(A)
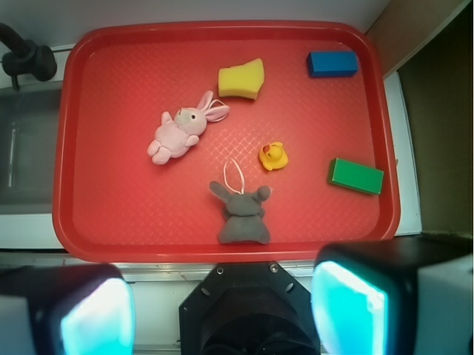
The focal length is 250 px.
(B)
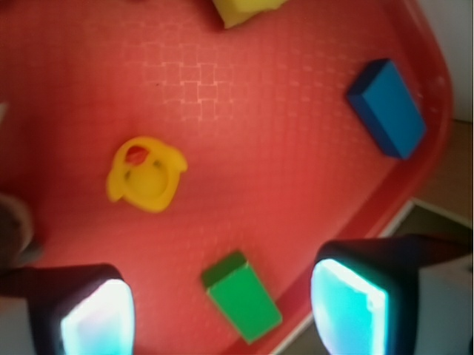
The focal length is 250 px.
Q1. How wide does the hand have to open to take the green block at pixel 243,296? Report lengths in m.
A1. roughly 0.030 m

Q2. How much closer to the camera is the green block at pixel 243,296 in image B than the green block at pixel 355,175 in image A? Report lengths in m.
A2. 0.135 m

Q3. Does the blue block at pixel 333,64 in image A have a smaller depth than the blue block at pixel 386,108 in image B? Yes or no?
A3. no

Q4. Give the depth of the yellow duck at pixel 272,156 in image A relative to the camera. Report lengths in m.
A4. roughly 0.277 m

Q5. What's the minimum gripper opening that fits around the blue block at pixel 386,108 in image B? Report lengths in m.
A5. roughly 0.034 m

